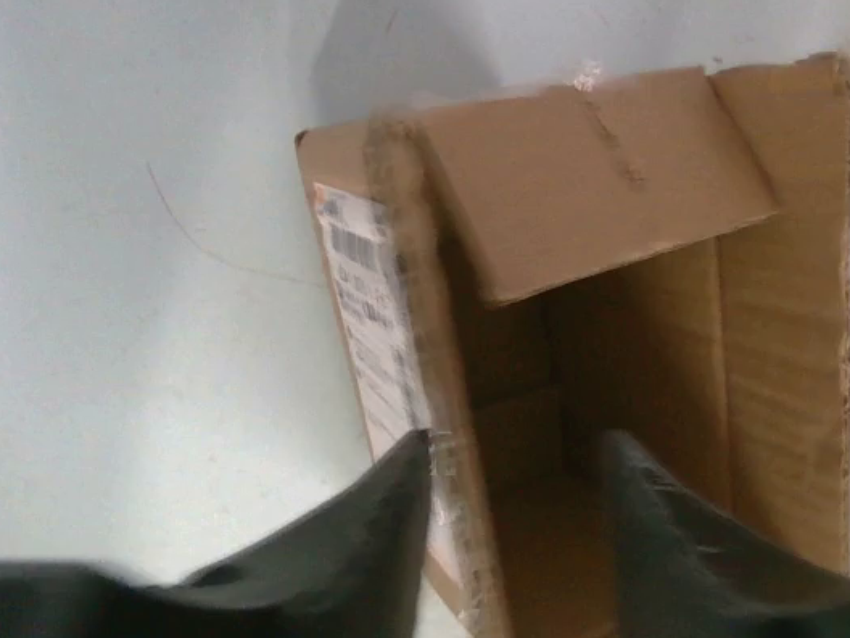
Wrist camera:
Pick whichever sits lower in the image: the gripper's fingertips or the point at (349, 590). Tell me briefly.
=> In the image, the point at (349, 590) appears lower than the gripper's fingertips.
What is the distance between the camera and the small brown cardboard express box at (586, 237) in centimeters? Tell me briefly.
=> About 16.0 cm.
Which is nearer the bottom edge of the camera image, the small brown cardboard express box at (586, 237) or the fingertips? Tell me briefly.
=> The fingertips are closer to the bottom edge than the small brown cardboard express box at (586, 237).
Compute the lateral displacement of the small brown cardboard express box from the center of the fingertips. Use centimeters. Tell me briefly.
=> Looks like 1.6 cm to the right.
